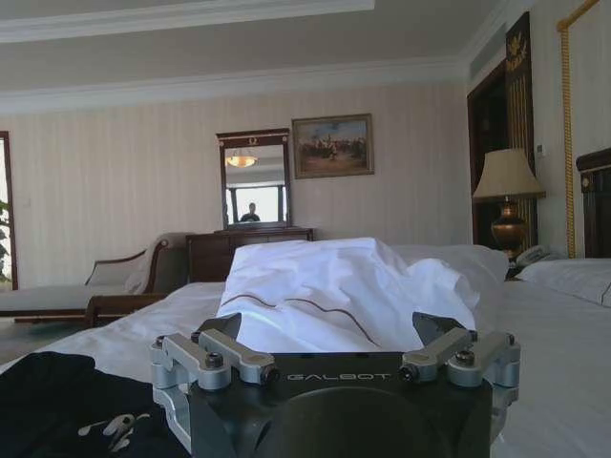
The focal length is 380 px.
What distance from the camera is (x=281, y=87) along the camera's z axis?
3.783 meters

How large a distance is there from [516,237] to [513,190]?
11.91 inches

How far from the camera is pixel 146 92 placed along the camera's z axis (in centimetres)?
387.9

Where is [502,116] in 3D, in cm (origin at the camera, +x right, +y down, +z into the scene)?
(180.0, -106.7, 341.4)

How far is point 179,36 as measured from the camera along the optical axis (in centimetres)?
299.9

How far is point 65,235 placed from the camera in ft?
13.040

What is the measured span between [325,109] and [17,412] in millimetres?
3650

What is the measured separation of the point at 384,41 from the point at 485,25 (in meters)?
0.813

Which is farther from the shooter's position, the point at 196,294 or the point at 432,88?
the point at 432,88

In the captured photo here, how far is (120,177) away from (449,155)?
3.362 m

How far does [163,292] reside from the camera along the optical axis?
132.22 inches

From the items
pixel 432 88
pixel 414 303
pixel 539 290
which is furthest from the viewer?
pixel 432 88

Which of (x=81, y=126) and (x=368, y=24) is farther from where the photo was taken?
(x=81, y=126)

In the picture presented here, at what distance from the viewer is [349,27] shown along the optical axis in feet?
9.889

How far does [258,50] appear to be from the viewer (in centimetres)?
330.9

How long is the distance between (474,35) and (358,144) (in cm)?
135.6

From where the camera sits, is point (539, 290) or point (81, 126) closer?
point (539, 290)

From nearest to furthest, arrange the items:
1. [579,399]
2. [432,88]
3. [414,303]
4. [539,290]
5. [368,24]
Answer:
[414,303]
[579,399]
[539,290]
[368,24]
[432,88]

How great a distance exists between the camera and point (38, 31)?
289.0 cm

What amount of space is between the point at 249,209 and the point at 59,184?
2.076m

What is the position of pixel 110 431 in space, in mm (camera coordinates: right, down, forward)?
(-260, 264, 495)

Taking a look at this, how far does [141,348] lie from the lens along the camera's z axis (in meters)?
0.887

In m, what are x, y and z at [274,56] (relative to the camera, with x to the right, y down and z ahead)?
(-0.291, -1.629, 3.452)
